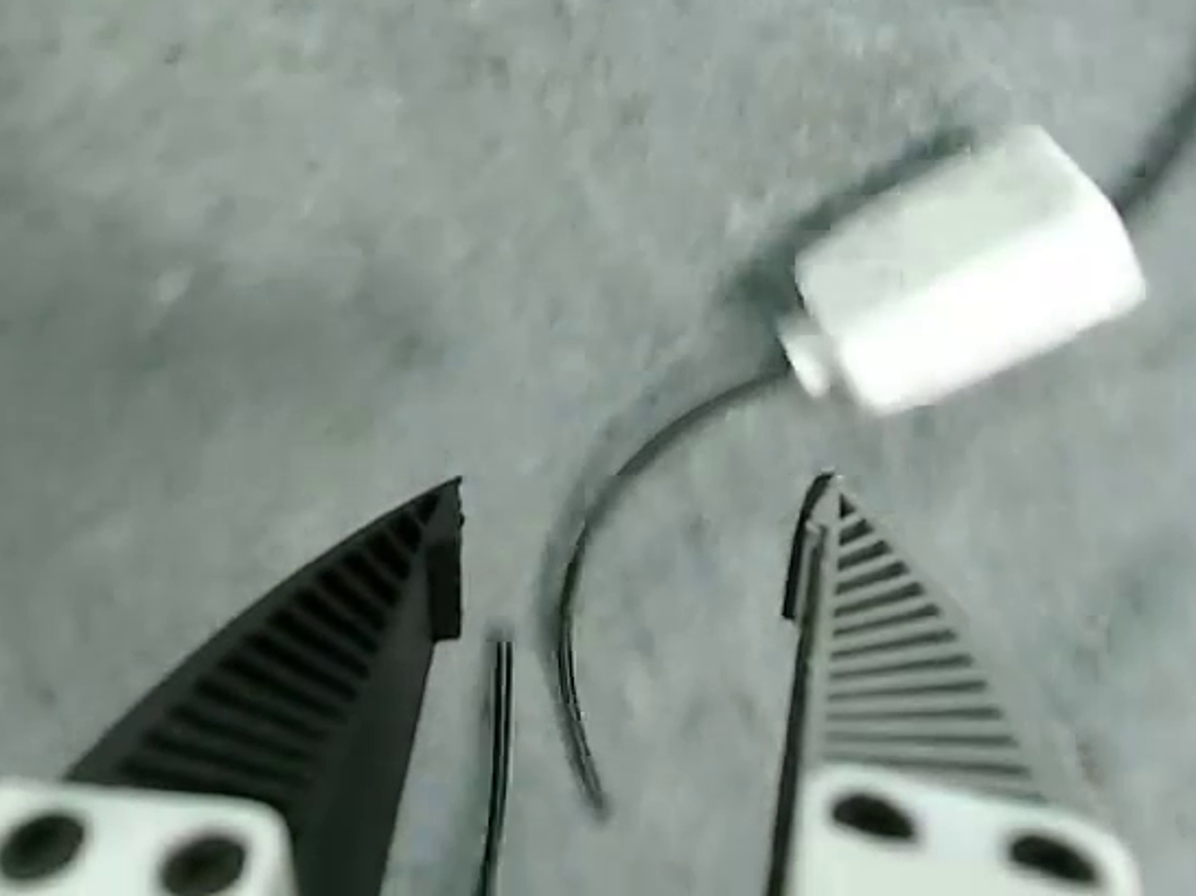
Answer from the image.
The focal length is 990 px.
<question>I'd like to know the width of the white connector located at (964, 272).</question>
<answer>Just about 3.8 centimeters.</answer>
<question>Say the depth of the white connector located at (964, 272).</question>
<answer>18.3 centimeters from the camera.</answer>
